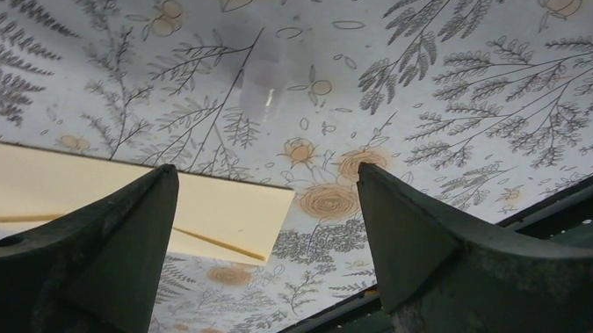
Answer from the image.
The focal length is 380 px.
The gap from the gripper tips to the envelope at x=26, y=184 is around 189 millimeters.
